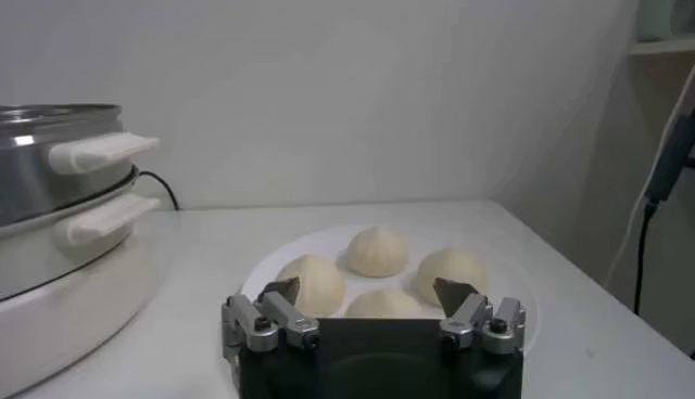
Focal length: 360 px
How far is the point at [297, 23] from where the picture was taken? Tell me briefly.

598 mm or so.

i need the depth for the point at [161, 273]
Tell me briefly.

Somewhere near 483 mm.

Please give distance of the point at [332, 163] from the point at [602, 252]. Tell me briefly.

647 mm or so.

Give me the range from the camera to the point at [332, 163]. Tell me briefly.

Maybe 688 mm.

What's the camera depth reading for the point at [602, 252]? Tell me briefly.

Around 804 mm.

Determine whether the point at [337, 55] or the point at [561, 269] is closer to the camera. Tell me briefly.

The point at [561, 269] is in front.

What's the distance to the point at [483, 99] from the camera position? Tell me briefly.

That's 662 mm.

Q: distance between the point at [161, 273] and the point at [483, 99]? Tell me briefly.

I'd say 610 mm.

